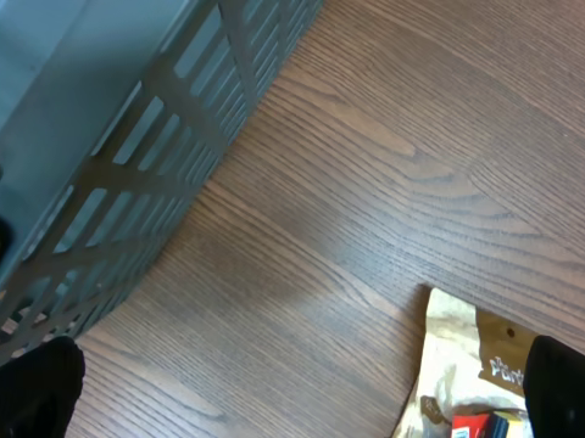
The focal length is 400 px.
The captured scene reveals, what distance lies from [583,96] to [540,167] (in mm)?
74

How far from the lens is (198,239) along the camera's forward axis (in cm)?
34.3

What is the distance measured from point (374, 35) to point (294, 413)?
337 millimetres

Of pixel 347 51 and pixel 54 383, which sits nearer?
pixel 54 383

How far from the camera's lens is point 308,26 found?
12.91 inches

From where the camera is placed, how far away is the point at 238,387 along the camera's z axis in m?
0.342

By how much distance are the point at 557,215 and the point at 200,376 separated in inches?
13.47

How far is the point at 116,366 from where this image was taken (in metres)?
0.344

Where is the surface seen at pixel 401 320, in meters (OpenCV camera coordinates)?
(0.095, 0.088, 0.341)

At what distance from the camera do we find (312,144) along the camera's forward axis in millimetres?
343

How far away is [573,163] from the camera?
1.122 feet

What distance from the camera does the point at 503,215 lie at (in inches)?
13.45

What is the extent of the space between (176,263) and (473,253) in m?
0.258

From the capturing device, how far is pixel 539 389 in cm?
9.0

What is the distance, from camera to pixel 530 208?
1.121 ft

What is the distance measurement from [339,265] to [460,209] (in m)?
0.116

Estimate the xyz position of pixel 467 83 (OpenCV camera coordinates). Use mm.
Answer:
(153, -119, 343)

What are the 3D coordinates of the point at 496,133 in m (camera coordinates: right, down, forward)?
(0.179, -0.075, 0.343)

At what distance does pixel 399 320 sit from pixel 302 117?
0.640ft

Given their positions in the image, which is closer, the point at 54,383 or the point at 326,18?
the point at 54,383
